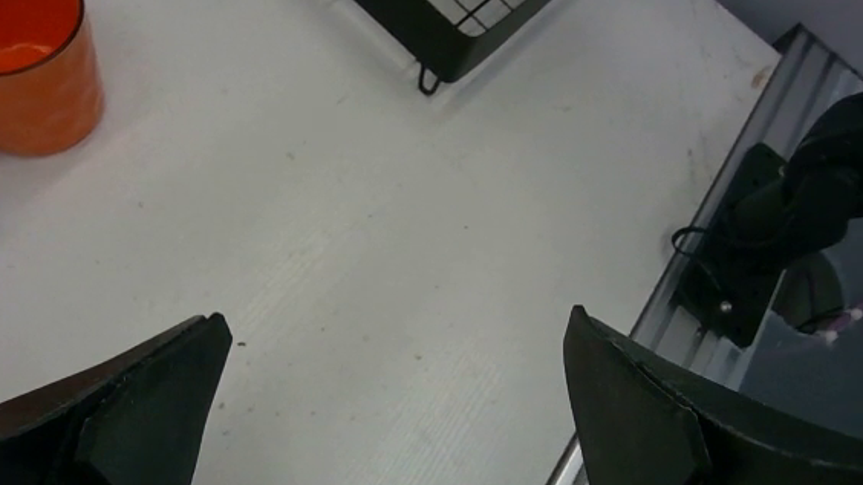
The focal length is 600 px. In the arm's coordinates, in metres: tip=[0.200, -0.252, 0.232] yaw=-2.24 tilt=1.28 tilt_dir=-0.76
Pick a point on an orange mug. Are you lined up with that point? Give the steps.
Orange mug: pixel (6, 46)
Going straight down, the gripper lands at: (294, 455)
Gap right in the image ≈ -0.195 m
Gap up in the image ≈ 0.227 m
Image right, in the arm's axes = (cos(yaw), sin(yaw)) = (cos(-2.24), sin(-2.24)) = (-0.620, -0.784)
Image up, in the arm's axes = (-sin(yaw), cos(yaw)) = (0.784, -0.620)
Move = gap right · image right + gap up · image up = -0.195 · (-0.620, -0.784) + 0.227 · (0.784, -0.620) = (0.299, 0.012) m
New position = tip + move = (0.200, -0.252) + (0.299, 0.012) = (0.499, -0.240) m
Length of the move = √(0.299² + 0.012²) = 0.299 m
Lined up (within 0.02 m)? 0.299 ≥ 0.02, so no
